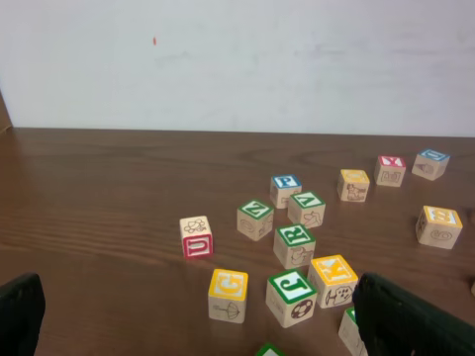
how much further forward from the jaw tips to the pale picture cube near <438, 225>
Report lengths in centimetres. 19.6 centimeters
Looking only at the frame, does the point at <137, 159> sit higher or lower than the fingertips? higher
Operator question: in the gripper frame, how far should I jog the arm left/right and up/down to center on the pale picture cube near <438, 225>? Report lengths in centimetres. right: 24.3 centimeters; down: 11.1 centimeters
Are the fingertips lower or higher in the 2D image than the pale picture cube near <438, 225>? lower
